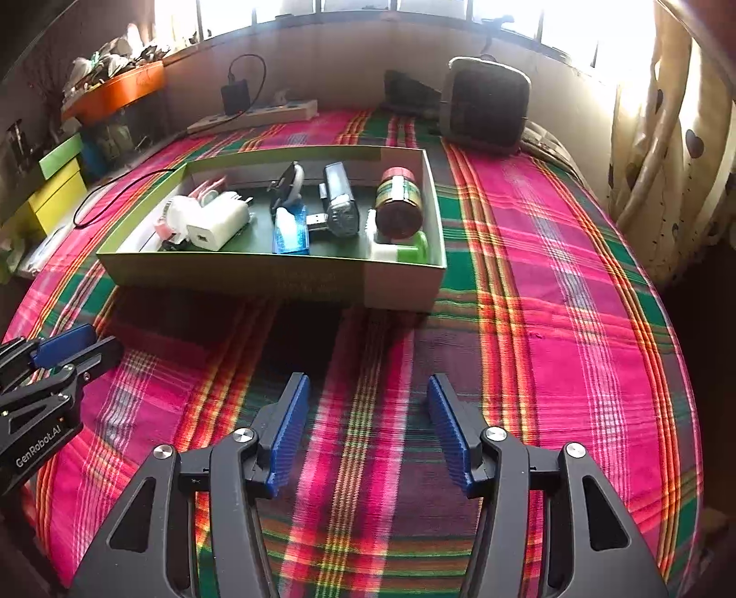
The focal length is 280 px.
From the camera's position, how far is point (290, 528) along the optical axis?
0.086 m

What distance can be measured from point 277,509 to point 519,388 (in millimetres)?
126

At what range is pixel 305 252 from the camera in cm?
15.9

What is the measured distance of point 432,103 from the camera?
0.388 m

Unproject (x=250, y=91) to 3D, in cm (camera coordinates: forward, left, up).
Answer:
(41.8, 23.7, 44.8)

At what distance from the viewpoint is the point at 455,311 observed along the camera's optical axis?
153 mm

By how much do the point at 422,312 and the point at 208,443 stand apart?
12.8 cm

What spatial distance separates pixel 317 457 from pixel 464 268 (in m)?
0.138

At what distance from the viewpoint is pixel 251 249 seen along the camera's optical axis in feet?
0.595

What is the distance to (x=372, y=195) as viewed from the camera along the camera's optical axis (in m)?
0.220

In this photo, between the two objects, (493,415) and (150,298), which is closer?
(493,415)

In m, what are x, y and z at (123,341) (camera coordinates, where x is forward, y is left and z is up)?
(0.135, 0.161, -0.021)

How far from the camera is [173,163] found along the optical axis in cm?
31.9

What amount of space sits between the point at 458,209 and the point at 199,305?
0.679ft

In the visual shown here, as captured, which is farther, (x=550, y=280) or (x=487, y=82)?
(x=487, y=82)

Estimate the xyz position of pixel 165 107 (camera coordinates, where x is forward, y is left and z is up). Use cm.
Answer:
(41.8, 48.5, 48.7)

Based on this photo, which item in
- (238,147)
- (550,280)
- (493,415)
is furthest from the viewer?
(238,147)

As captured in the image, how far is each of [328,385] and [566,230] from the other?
25.1 cm

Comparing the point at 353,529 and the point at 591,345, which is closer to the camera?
the point at 353,529

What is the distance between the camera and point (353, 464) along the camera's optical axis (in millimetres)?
105

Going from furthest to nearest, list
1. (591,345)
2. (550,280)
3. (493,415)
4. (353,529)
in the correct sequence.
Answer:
(550,280) > (591,345) > (493,415) > (353,529)

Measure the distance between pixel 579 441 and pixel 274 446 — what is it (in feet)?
0.468

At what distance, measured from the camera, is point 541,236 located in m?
0.203
